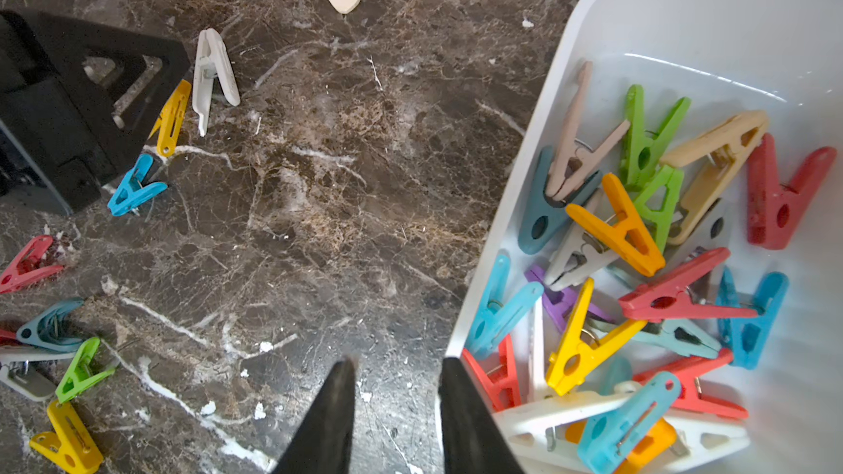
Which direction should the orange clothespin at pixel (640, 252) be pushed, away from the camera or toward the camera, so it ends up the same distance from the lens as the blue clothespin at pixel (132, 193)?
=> away from the camera
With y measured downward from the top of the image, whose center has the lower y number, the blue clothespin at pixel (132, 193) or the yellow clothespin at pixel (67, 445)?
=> the blue clothespin
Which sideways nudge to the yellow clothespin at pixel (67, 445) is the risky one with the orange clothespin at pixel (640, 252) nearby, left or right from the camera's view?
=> right
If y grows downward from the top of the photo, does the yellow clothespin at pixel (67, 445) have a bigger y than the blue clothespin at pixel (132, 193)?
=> yes
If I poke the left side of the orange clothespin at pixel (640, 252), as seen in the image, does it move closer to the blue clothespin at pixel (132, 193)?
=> no
